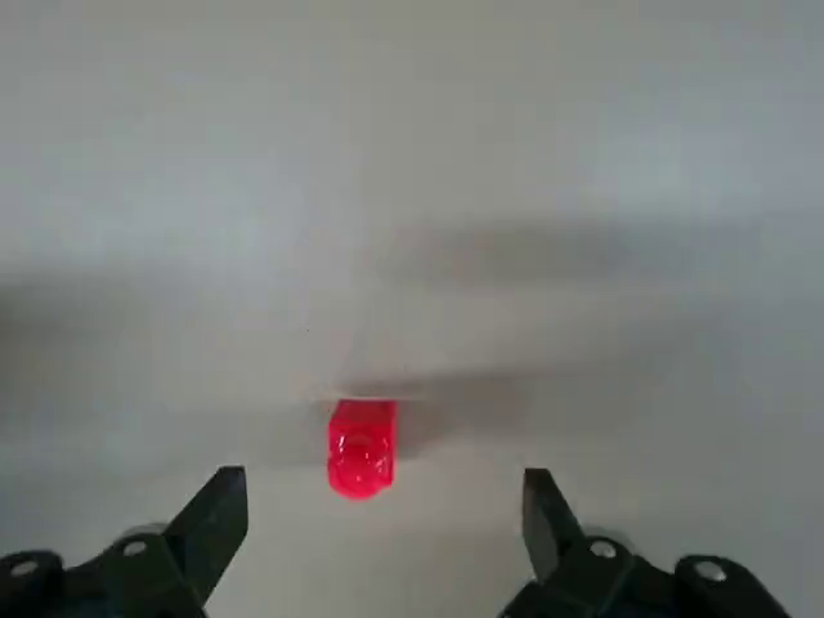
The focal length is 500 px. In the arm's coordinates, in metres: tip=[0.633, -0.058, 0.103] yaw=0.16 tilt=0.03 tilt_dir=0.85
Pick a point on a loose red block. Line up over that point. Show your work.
Loose red block: at (363, 446)
Where the gripper would land: (396, 394)
Gap right in the picture ≈ -0.015 m
Gap up in the picture ≈ -0.016 m
Picture right, in the arm's axes = (cos(yaw), sin(yaw)) = (cos(0.16), sin(0.16)) = (0.987, 0.159)
Picture up, in the arm's axes = (-sin(yaw), cos(yaw)) = (-0.159, 0.987)
Move = gap right × picture right + gap up × picture up = -0.015 × (0.987, 0.159) + (-0.016) × (-0.159, 0.987) = (-0.012, -0.018) m
New position = tip + move = (0.633, -0.058) + (-0.012, -0.018) = (0.621, -0.076) m
Length of the move = √((-0.012)² + (-0.018)²) = 0.022 m
Lined up to begin with (within 0.02 m)? 0.022 ≥ 0.02, so no
